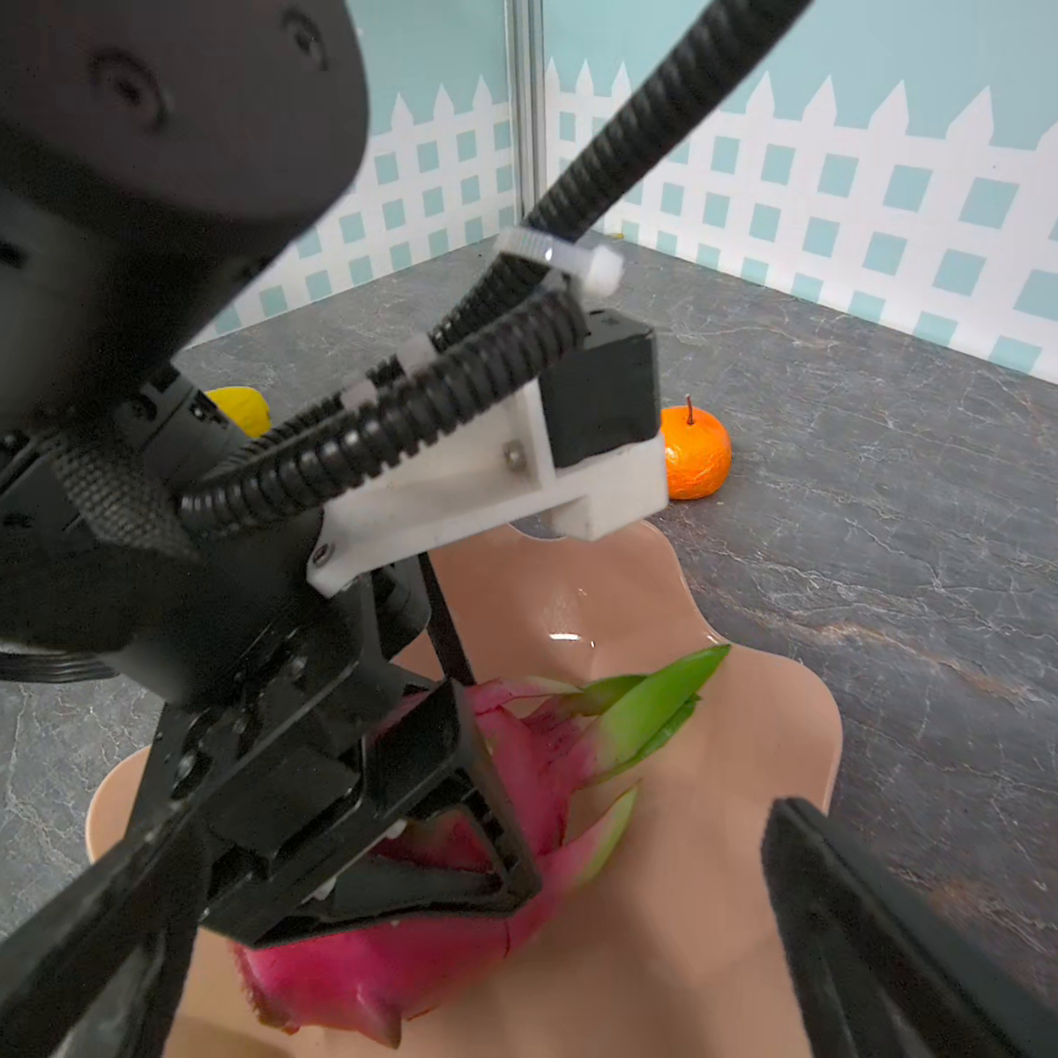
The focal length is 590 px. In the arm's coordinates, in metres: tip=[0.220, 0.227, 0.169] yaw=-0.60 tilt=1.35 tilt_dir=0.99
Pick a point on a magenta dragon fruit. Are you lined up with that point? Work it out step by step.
Magenta dragon fruit: at (367, 979)
Spot straight below the gripper: below the picture
Gap right in the picture ≈ -0.038 m
Gap up in the picture ≈ 0.006 m
Picture right, in the arm's axes = (cos(yaw), sin(yaw)) = (cos(-0.60), sin(-0.60)) = (0.825, -0.565)
Picture up, in the arm's axes = (-sin(yaw), cos(yaw)) = (0.565, 0.825)
Move = gap right · picture right + gap up · picture up = -0.038 · (0.825, -0.565) + 0.006 · (0.565, 0.825) = (-0.028, 0.026) m
New position = tip + move = (0.220, 0.227) + (-0.028, 0.026) = (0.192, 0.253) m
Length of the move = √((-0.028)² + 0.026²) = 0.038 m
Lined up (within 0.02 m)? 0.038 ≥ 0.02, so no
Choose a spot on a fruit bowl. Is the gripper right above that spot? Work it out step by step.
Fruit bowl: at (654, 972)
Spot straight below the gripper: below the picture
Gap right in the picture ≈ 0.046 m
Gap up in the picture ≈ 0.018 m
Picture right, in the arm's axes = (cos(yaw), sin(yaw)) = (cos(-0.60), sin(-0.60)) = (0.825, -0.565)
Picture up, in the arm's axes = (-sin(yaw), cos(yaw)) = (0.565, 0.825)
Move = gap right · picture right + gap up · picture up = 0.046 · (0.825, -0.565) + 0.018 · (0.565, 0.825) = (0.048, -0.011) m
New position = tip + move = (0.220, 0.227) + (0.048, -0.011) = (0.268, 0.216) m
Length of the move = √(0.048² + (-0.011)²) = 0.049 m
Lined up (within 0.02 m)? 0.049 ≥ 0.02, so no
